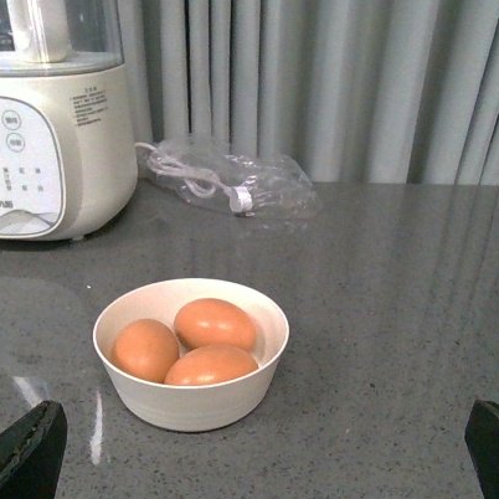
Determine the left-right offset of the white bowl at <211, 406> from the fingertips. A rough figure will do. 0.01 m to the left.
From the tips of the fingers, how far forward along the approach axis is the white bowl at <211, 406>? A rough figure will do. 0.13 m.
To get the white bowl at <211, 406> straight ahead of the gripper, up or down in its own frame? Down.
